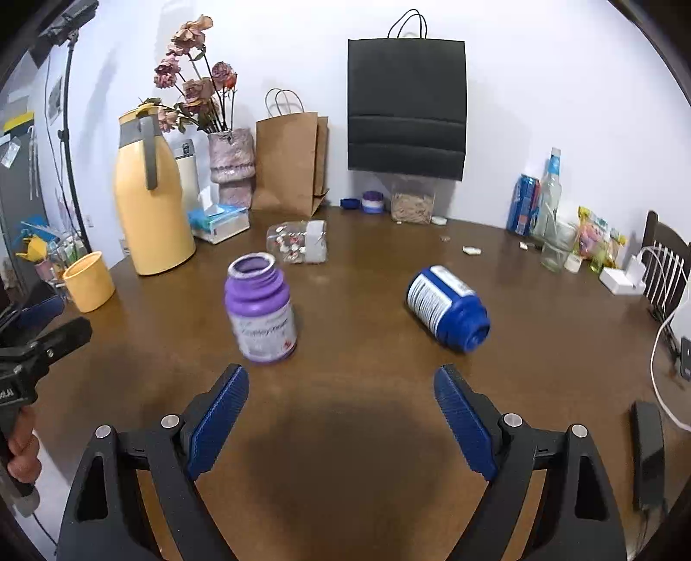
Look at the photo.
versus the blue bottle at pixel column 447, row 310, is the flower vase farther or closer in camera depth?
farther
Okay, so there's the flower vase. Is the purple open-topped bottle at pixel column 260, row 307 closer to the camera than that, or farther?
closer
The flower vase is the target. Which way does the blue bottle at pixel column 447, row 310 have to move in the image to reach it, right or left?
left
